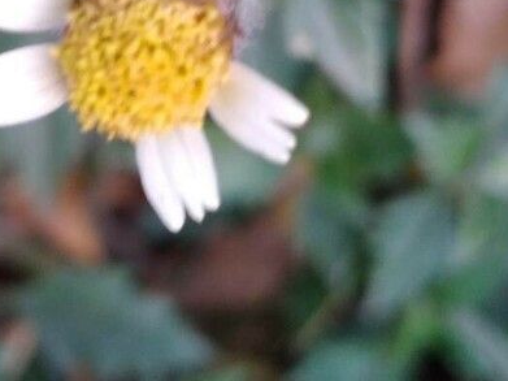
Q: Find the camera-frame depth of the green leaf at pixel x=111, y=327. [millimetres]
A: 134 millimetres
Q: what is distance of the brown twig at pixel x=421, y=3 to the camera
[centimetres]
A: 14.3 centimetres
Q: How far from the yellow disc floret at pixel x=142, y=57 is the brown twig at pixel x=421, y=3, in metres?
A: 0.065 metres
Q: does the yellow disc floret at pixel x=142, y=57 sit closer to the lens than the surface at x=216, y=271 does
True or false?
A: true
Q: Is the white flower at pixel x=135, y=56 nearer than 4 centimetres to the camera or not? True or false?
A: false
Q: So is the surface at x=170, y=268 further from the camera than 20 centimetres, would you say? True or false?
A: false
